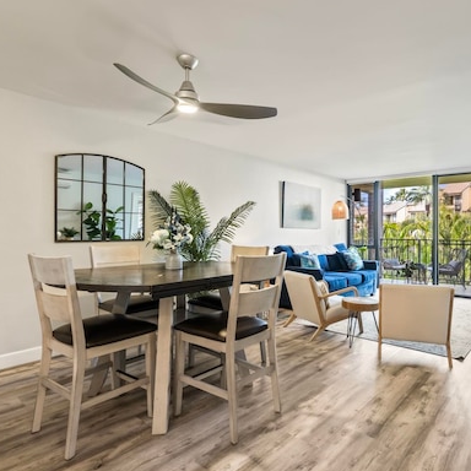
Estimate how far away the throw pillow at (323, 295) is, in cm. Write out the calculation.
Edge pixels: (320, 280), (326, 311)
Actual span ≈ 33.7 cm
Span in pixels = √((326 − 320)² + (311 − 280)²) = 32 px
Focal length ≈ 340 px
Distance = focal length × actual span ÷ span in pixels = 340 × 33.7 ÷ 32 = 358.1 cm
